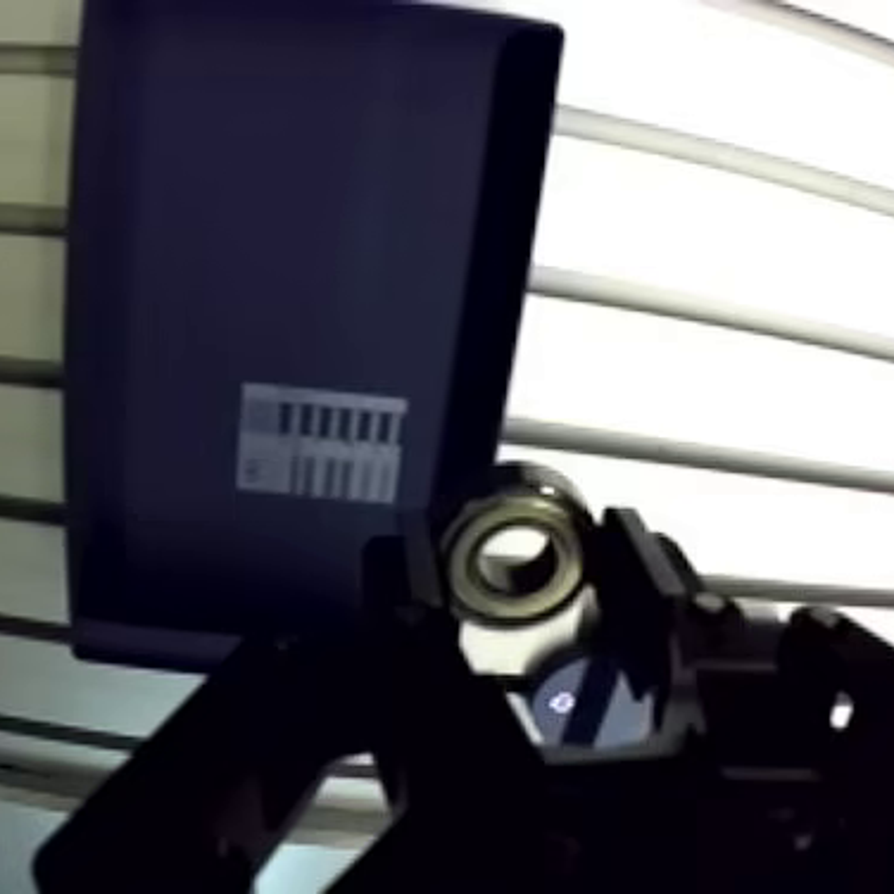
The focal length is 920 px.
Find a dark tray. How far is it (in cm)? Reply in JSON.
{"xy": [281, 260], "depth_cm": 26.1}
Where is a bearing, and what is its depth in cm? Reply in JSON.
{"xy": [517, 548], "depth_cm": 18.3}
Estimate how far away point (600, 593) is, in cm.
17.5
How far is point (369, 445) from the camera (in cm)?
28.4
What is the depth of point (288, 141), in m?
0.248
